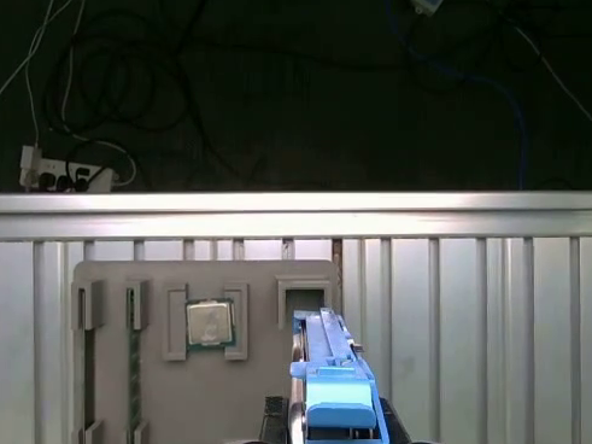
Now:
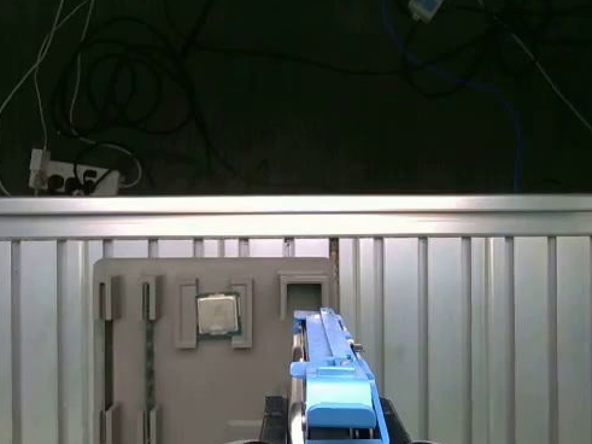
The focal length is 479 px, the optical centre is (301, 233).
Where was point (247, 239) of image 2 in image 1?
[242, 240]
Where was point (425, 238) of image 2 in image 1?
[435, 239]
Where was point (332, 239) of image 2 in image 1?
[335, 240]
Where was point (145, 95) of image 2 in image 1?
[139, 91]
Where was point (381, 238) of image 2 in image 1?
[389, 239]
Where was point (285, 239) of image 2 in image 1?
[283, 240]
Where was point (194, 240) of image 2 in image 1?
[184, 241]
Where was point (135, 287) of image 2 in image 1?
[119, 293]
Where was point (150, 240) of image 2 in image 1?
[135, 241]
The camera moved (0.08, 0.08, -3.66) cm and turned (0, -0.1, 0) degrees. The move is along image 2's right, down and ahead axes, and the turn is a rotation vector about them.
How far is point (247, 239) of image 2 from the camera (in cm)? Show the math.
Same point in image 1: (242, 240)
Lens distortion: small
Without the rotation = (242, 240) rotated by (0, 0.1, 0) degrees = (243, 240)
Shift in x = 243 − 247 = -4 px, too small to triangulate
Depth by eye ≈ 42.3 cm
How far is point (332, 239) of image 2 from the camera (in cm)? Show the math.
Same point in image 1: (335, 240)
Lens distortion: small
Without the rotation = (335, 240) rotated by (0, 0.1, 0) degrees = (336, 240)
Shift in x = 336 − 332 = 4 px, too small to triangulate
Depth by eye ≈ 42.8 cm
